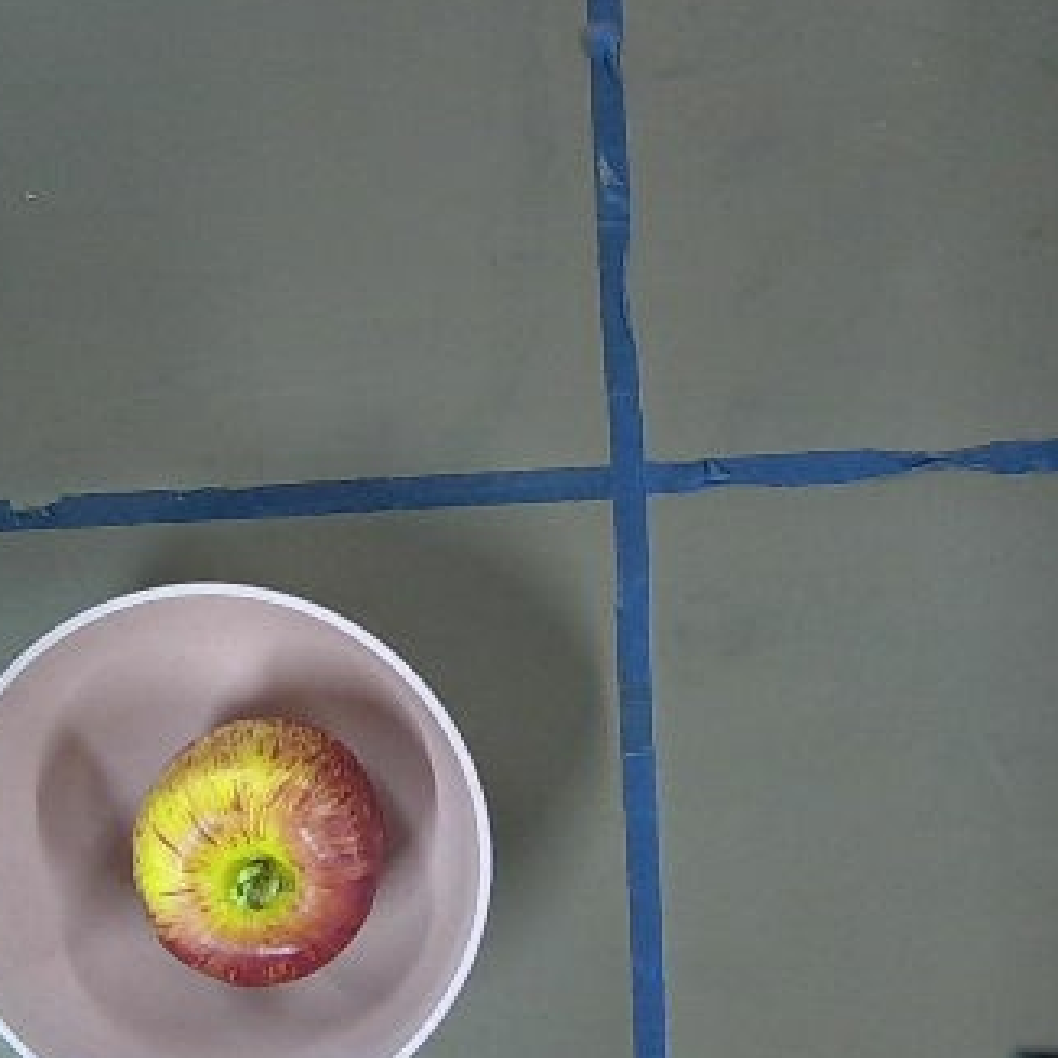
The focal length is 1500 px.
Is it false that the apple sits right of the photo's centre?
[1] no
[2] yes
=> 2
Claim one: the bowl at <69, 738> is longer than the apple. Claim two: the bowl at <69, 738> is shorter than the apple. Which one can be rejected, claim one or claim two?
[1] claim two
[2] claim one
=> 1
Say the bowl at <69, 738> is blown leftward. Does it drift toward the edge or the middle of the image?
[1] the edge
[2] the middle
=> 1
If the camera pans right, does the apple leave the frame later or earlier than whatever is at the centre right now?
[1] later
[2] earlier
=> 2
